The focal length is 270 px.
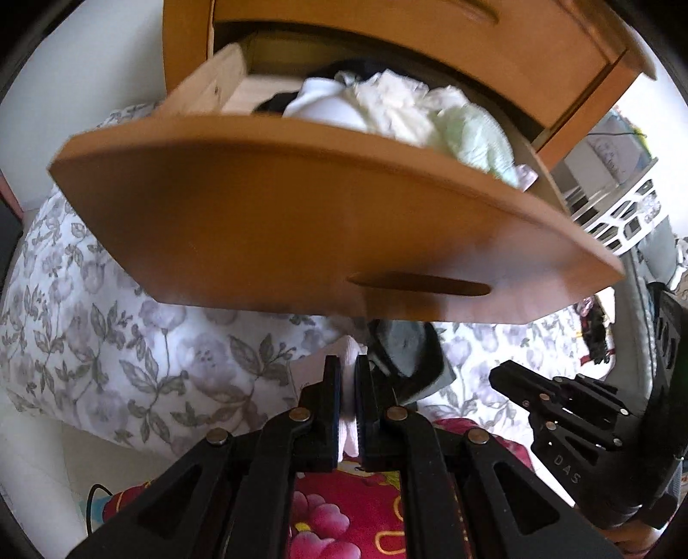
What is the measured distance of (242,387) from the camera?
0.893ft

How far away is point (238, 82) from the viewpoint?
20.6 centimetres

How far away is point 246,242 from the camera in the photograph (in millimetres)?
105

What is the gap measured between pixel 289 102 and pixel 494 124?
0.184 metres

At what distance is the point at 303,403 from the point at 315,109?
0.184 meters

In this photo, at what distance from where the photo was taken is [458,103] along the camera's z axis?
172 mm

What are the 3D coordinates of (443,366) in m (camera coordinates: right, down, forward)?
(0.114, 0.080, 0.276)

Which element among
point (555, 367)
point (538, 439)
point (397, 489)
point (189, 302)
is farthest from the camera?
point (555, 367)

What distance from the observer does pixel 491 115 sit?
0.277 meters

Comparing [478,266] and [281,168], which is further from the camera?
[478,266]

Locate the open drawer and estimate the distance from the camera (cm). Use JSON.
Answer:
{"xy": [301, 224], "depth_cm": 9.6}

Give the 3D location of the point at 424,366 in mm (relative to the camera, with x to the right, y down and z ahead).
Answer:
(95, 82, 289)

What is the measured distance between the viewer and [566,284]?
0.154 metres

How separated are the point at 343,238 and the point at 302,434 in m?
0.075

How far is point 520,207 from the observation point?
0.276 feet

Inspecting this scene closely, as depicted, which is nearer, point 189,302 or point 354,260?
point 354,260

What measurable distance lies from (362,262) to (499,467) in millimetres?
103

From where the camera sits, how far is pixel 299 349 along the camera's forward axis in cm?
30.5
